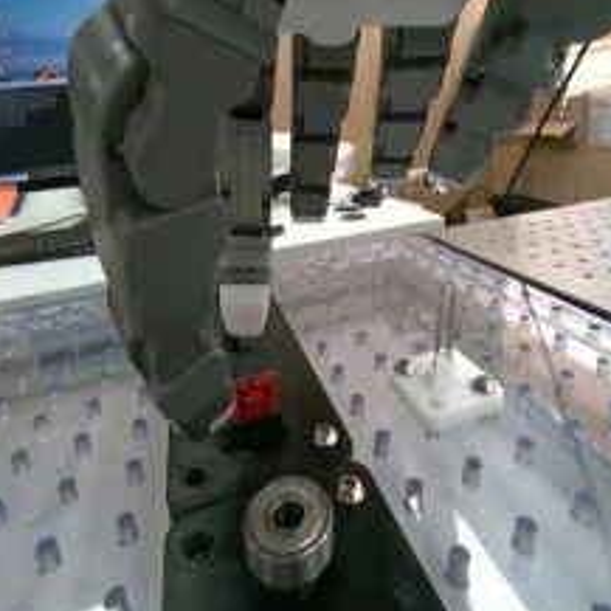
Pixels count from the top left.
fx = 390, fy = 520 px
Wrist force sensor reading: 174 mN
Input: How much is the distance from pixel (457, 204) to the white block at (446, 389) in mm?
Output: 3221 millimeters
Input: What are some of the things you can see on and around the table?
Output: Metal bearing, red board, white block, black plates, screws
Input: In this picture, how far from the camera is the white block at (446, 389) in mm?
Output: 168 millimeters
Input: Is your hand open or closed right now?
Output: Your thumb and index finger are nearly closed in a pinch at the small red piece, while the other fingers are extended.
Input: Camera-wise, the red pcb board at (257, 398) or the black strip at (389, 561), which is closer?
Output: the black strip
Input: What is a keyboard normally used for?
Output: Typing on a computer
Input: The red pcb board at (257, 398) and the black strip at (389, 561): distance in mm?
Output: 63 millimeters
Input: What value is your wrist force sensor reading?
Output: 174 mN
